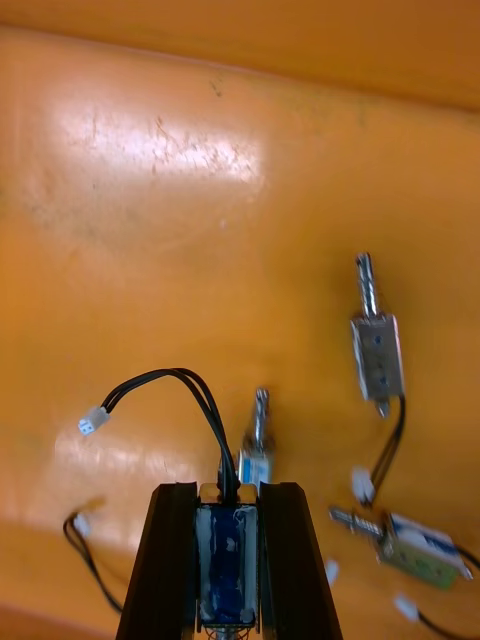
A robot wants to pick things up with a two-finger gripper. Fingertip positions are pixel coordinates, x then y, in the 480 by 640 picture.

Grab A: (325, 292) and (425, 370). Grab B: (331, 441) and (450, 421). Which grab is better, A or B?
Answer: A

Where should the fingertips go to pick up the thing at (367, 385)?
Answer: [[320, 342], [422, 328]]

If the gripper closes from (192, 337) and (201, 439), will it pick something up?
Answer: Yes

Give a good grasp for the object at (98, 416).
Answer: [[55, 441], [236, 363]]

